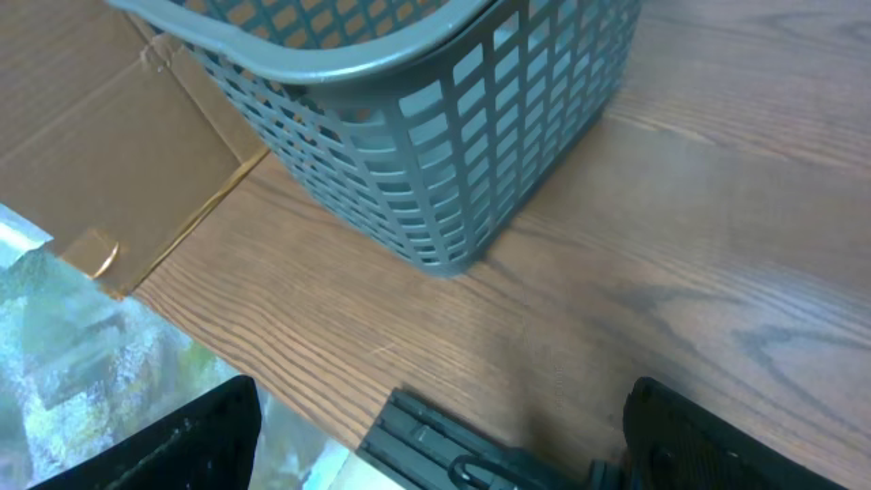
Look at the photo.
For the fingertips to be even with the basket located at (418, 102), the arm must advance 17.1 centimeters.
